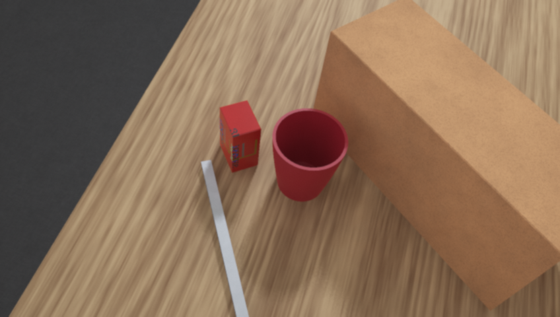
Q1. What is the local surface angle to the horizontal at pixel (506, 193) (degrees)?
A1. 1

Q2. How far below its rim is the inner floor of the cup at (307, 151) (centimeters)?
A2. 7

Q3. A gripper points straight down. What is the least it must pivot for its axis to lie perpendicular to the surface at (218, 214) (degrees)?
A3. 0

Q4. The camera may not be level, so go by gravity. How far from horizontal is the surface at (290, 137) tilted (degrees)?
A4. 82

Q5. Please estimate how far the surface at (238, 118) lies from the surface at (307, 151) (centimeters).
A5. 8

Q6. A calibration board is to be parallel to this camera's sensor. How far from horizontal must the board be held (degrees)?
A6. 34

